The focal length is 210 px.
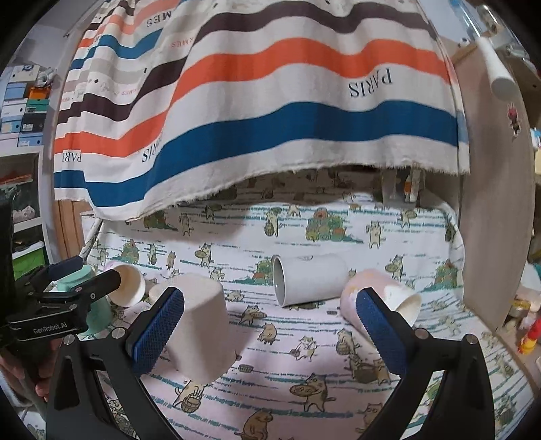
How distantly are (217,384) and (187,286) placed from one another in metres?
0.11

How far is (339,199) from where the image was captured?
0.42 m

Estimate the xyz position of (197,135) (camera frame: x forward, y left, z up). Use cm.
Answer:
(29.3, 11.5, 14.8)

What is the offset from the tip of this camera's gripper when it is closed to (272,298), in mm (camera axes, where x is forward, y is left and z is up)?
(224, -3, -86)

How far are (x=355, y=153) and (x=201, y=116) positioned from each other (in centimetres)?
29.3

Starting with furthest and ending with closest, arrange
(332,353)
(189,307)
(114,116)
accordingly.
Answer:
(114,116) > (332,353) > (189,307)

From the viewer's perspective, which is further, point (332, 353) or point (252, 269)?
point (252, 269)

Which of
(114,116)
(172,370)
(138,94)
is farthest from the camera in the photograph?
(114,116)

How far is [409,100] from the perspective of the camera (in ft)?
0.79

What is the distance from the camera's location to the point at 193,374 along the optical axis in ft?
0.54

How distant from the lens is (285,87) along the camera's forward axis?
0.28m

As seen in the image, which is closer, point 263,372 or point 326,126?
point 263,372

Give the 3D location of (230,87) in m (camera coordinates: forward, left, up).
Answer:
(0.299, 0.071, 0.247)

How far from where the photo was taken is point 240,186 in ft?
1.76

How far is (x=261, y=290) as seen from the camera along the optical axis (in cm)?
37.6

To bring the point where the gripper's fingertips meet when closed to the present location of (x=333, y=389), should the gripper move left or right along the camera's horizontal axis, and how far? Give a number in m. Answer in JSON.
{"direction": "right", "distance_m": 0.063}

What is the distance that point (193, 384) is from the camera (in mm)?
164

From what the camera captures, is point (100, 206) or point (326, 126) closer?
point (326, 126)

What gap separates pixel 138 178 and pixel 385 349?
1.671ft

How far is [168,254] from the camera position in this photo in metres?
0.45

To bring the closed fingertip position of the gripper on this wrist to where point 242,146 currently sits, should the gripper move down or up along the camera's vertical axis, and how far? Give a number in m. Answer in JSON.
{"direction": "up", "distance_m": 0.180}

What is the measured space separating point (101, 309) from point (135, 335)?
0.28 m

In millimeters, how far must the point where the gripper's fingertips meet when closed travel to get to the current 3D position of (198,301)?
76

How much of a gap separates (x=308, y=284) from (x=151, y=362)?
25.9 cm

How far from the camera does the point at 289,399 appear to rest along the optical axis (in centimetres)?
15.1

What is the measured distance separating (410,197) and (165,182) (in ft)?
1.47

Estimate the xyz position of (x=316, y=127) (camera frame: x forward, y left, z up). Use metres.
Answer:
(0.293, -0.072, 0.159)
